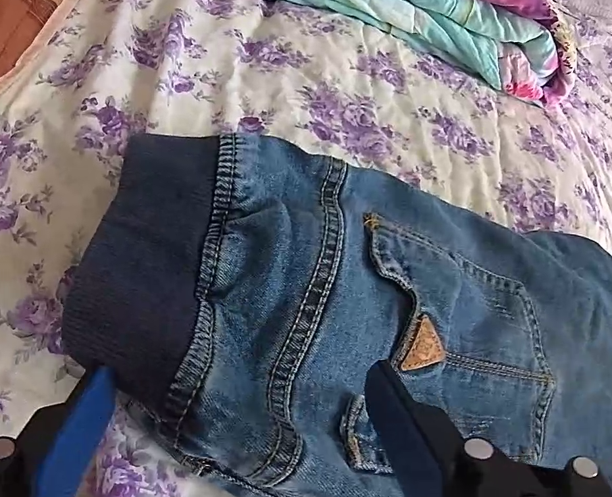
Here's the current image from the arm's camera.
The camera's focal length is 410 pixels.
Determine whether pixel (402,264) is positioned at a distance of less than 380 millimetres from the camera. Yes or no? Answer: yes
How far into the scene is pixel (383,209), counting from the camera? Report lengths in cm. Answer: 18.6 centimetres
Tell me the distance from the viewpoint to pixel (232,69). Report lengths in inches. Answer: 10.0 inches
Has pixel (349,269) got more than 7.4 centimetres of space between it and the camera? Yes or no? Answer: yes
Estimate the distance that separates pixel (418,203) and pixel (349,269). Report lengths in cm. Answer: 6.2 centimetres
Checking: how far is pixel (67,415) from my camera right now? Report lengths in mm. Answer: 74 millimetres
